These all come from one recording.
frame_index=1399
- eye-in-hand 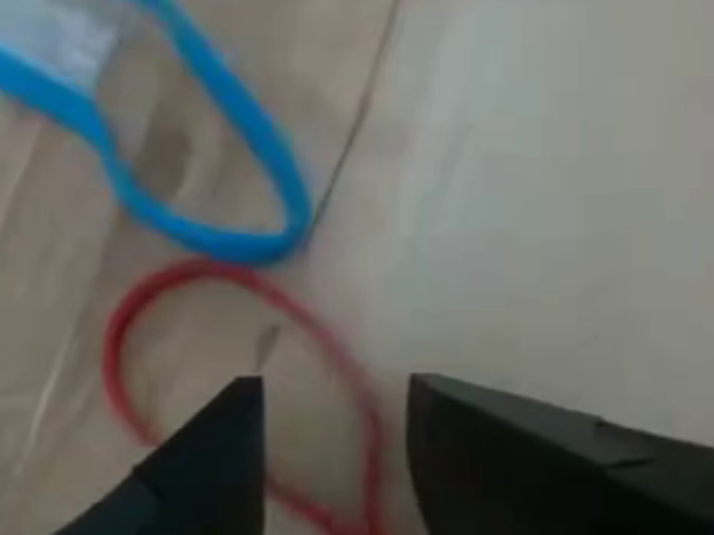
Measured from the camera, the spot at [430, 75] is 12 cm away.
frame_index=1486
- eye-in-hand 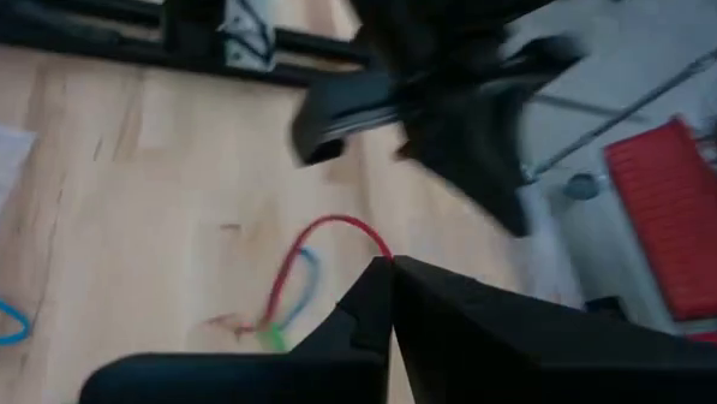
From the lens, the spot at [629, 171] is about 119 cm away.
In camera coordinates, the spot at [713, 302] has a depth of 100 cm.
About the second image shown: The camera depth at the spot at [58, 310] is 28 cm.
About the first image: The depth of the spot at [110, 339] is 11 cm.
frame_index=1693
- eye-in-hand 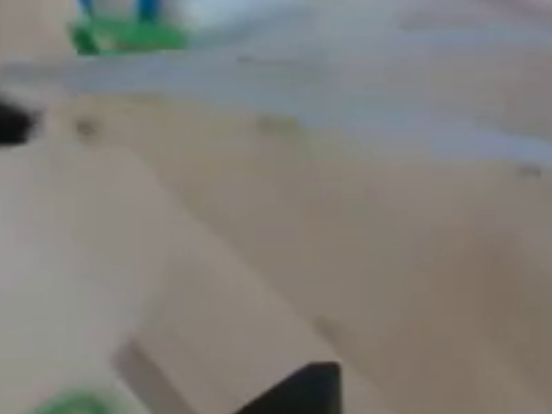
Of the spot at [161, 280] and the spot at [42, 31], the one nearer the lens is the spot at [161, 280].
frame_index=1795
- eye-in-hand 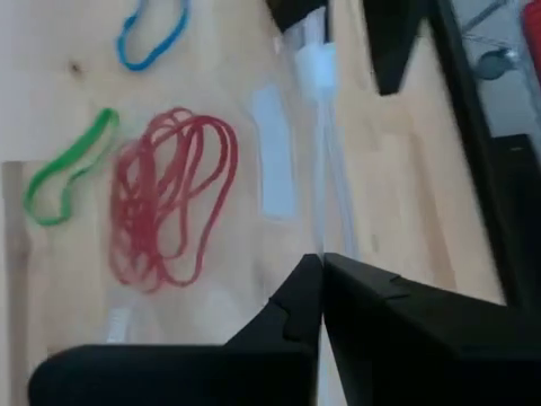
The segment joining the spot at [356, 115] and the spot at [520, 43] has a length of 113 cm.
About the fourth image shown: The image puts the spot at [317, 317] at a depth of 7 cm.
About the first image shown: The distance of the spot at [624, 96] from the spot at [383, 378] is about 6 cm.
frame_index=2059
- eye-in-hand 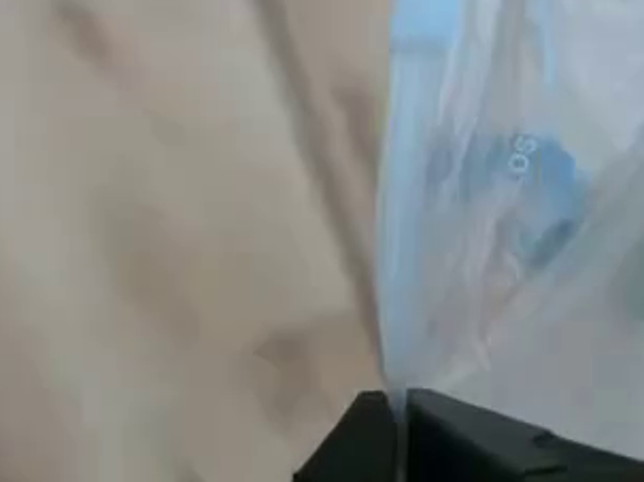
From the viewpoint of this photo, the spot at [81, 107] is 21 cm away.
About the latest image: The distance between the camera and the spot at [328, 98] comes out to 22 cm.
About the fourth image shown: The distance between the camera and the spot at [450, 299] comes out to 6 cm.
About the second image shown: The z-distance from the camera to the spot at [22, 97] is 33 cm.
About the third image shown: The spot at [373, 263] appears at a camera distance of 20 cm.
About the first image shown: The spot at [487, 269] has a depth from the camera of 12 cm.
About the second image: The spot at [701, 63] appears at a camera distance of 99 cm.
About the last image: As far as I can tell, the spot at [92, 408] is 21 cm from the camera.
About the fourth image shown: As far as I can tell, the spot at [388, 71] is 15 cm from the camera.
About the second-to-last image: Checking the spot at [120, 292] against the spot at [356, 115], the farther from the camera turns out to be the spot at [356, 115].
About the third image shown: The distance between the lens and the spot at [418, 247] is 20 cm.
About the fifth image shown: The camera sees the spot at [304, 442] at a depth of 22 cm.
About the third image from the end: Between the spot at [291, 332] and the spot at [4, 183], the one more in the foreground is the spot at [291, 332].
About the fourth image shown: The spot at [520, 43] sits 109 cm from the camera.
